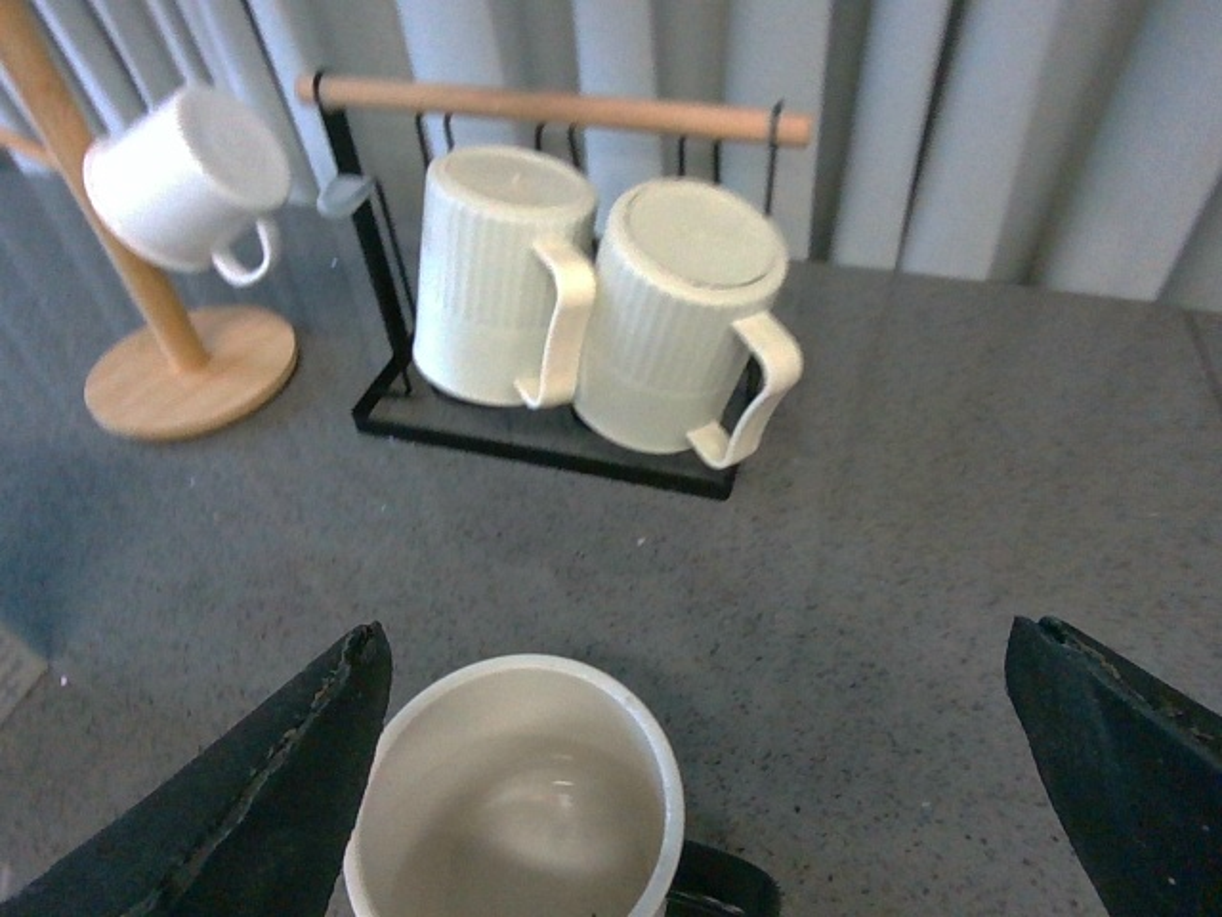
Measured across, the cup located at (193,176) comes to 96mm.
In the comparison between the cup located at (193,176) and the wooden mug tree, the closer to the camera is the cup.
